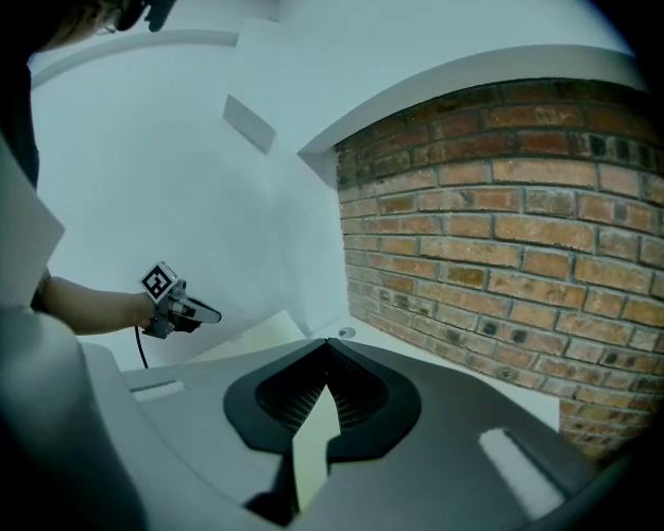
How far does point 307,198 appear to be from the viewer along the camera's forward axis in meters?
0.52

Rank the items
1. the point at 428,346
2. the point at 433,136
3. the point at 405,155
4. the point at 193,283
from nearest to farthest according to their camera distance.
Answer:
the point at 433,136
the point at 405,155
the point at 428,346
the point at 193,283

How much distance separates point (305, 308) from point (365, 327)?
0.25 meters

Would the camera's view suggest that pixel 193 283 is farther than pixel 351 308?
No

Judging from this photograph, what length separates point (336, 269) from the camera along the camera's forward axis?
63.3 centimetres

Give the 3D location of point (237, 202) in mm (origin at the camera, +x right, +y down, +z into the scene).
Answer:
(-352, -235, 520)

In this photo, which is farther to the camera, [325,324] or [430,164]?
[325,324]

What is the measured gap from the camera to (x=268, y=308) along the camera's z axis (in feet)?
2.12

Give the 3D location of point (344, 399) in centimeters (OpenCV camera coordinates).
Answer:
(0.8, 8.2, 8.1)

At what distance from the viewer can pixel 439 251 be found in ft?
1.16

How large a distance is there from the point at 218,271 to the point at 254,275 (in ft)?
0.46

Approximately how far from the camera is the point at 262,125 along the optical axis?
1.314 feet

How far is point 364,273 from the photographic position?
1.876 ft

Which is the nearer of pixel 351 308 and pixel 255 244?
pixel 255 244

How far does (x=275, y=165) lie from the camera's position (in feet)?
1.63

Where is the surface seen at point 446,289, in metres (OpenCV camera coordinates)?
(0.292, 0.062, 0.355)

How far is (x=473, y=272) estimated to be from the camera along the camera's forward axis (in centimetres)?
29.7

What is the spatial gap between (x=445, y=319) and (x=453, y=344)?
0.08m

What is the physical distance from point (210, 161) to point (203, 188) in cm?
10.4

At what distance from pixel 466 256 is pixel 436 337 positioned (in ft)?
0.82

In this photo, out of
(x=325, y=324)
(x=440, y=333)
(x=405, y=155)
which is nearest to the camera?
(x=405, y=155)

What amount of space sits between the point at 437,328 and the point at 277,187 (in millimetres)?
681

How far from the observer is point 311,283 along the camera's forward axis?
1.926ft
